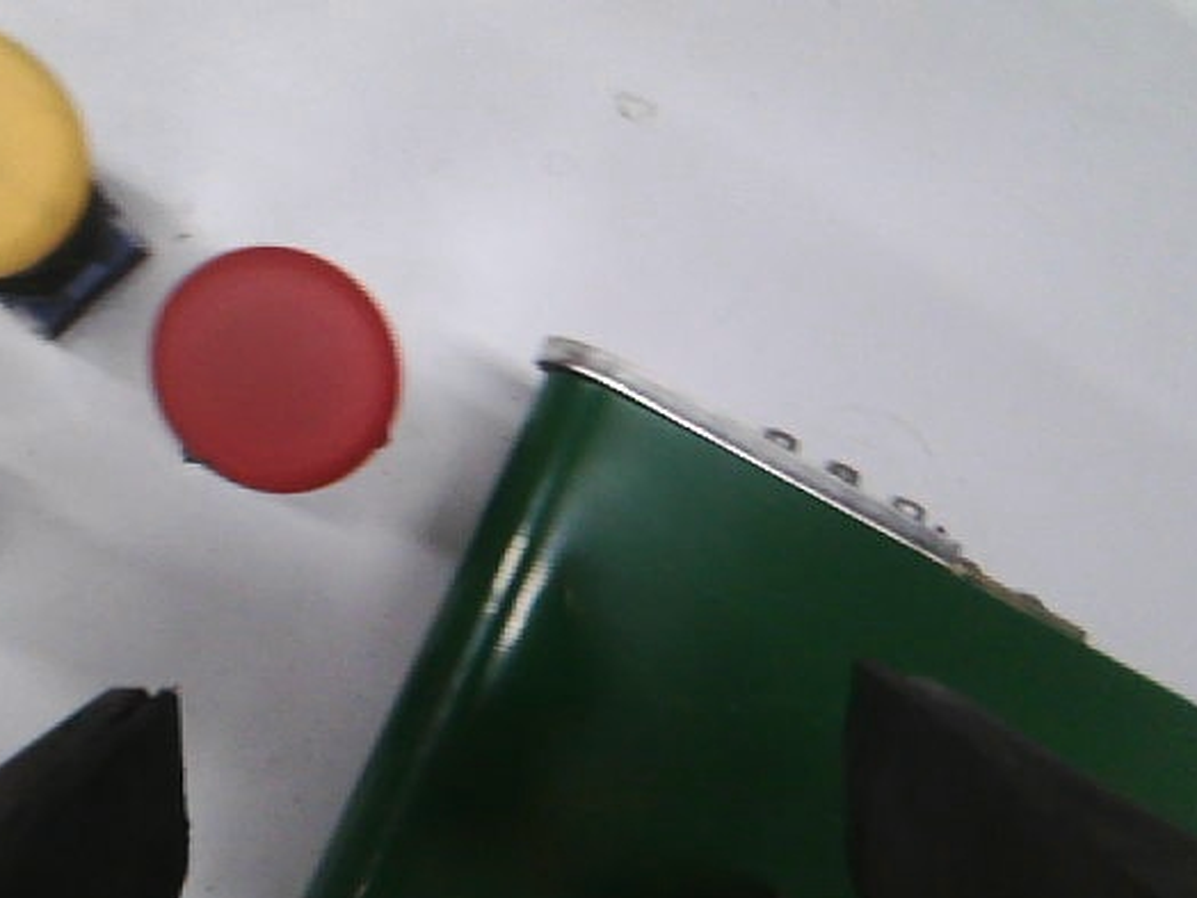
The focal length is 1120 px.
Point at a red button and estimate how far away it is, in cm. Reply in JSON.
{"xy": [275, 364], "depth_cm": 17.6}
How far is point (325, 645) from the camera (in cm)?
25.1
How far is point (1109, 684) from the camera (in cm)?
21.4
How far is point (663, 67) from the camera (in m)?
0.266
